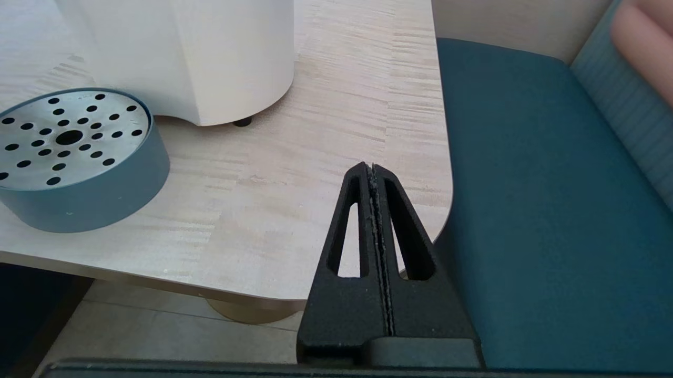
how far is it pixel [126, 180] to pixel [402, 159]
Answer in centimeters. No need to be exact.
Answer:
23 cm.
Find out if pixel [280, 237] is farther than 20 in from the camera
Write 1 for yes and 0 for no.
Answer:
0
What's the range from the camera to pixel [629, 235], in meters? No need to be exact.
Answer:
0.65 m.
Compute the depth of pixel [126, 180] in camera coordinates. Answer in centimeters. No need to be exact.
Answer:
25 cm.
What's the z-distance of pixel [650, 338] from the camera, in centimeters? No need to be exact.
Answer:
52 cm.
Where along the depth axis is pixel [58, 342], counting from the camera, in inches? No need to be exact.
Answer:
35 in.
